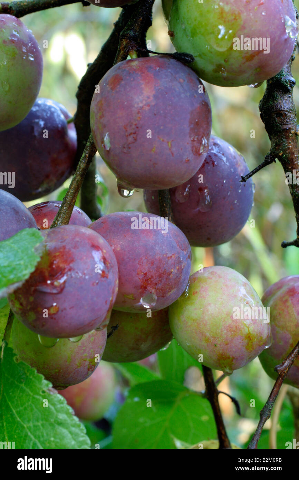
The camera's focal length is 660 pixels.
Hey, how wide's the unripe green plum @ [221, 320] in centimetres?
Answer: 3.5
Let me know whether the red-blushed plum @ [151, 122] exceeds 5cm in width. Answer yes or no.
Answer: no
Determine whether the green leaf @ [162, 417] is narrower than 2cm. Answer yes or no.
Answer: no
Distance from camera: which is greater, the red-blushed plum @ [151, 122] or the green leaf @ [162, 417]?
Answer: green leaf
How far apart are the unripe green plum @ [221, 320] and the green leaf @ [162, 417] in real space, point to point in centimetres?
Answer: 10.8
